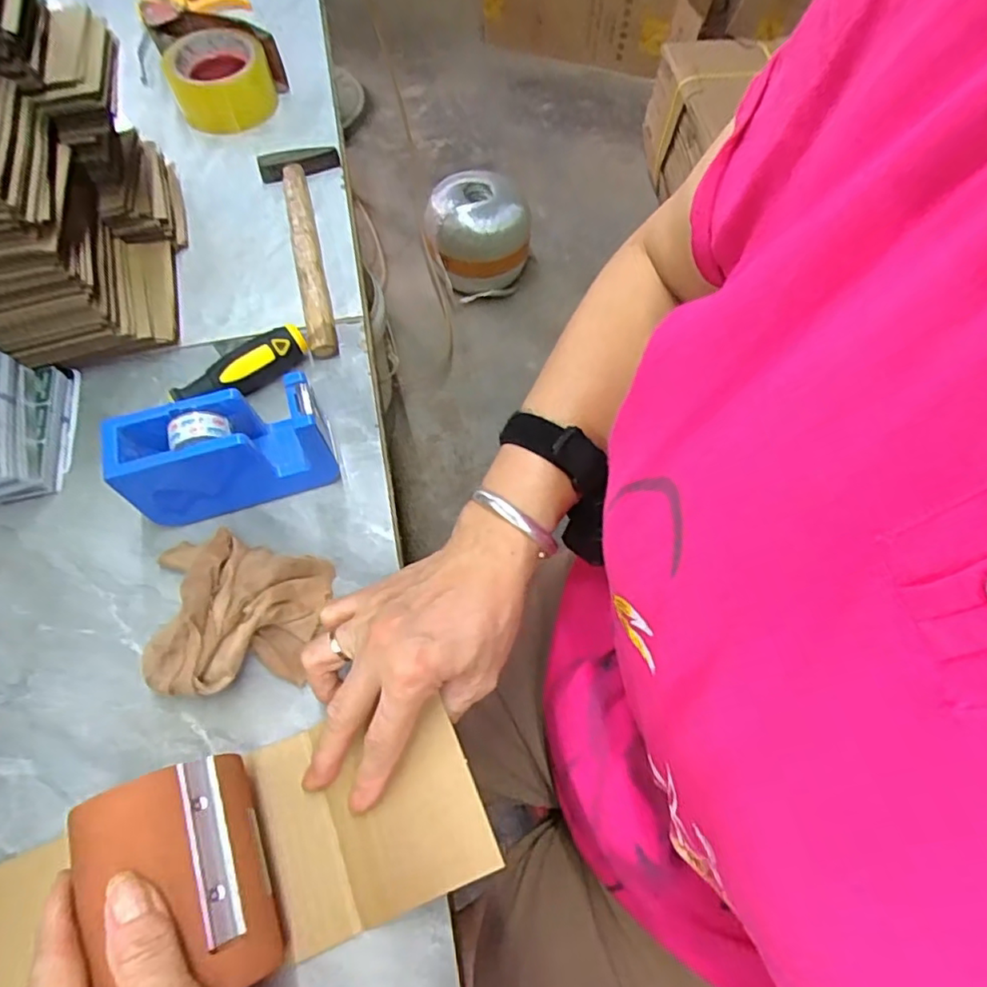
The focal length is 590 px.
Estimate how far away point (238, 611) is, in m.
0.353
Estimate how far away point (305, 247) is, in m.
0.513
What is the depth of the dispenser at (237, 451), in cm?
39.9
